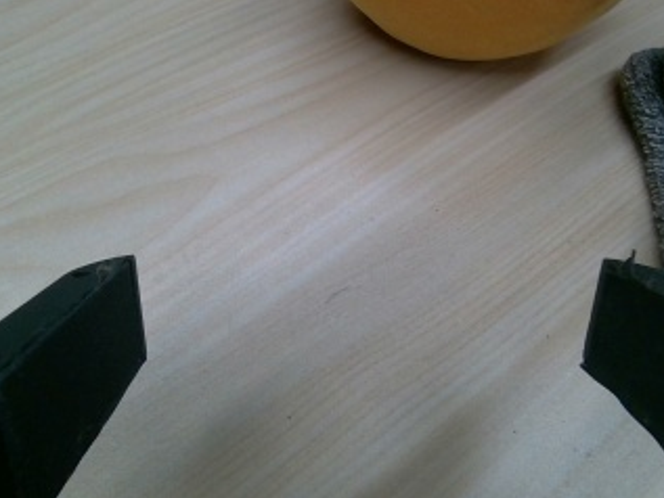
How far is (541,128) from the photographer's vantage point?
178mm

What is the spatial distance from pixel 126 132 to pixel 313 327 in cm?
10.2

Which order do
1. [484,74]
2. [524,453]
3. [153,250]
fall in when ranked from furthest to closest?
[484,74]
[153,250]
[524,453]

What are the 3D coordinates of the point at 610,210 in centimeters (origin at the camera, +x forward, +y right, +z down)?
(16.0, 9.7, -1.4)

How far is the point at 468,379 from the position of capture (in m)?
0.129

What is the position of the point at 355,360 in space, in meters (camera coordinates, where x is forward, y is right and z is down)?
(0.130, 0.007, 0.032)

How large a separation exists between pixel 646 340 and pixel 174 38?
0.198 metres

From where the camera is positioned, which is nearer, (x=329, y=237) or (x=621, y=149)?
(x=329, y=237)

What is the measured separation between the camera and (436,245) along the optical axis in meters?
0.150

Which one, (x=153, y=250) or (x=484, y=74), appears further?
(x=484, y=74)

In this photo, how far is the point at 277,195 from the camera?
0.513 feet

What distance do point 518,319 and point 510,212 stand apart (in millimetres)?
39

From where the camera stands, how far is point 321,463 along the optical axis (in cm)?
11.7

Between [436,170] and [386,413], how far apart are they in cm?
8.7

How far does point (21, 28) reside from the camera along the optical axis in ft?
0.631

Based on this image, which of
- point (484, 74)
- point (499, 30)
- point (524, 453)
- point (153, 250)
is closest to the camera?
point (524, 453)

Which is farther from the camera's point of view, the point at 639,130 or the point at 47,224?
the point at 639,130

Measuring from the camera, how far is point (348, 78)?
18.7cm

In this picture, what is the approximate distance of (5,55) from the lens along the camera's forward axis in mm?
183

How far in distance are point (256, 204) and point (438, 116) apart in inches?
3.17

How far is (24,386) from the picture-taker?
0.058 m

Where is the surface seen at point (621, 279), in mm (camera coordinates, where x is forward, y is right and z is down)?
(80, 51, 5)

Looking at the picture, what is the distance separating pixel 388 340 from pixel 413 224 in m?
0.042
